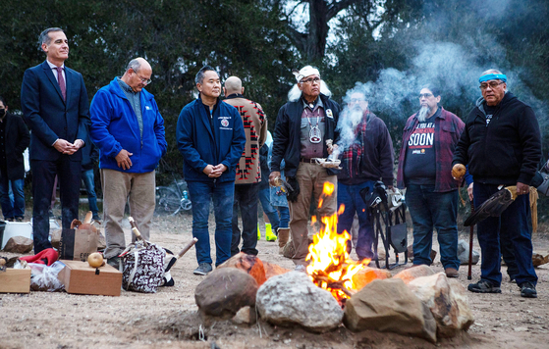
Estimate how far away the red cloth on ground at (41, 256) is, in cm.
468.0
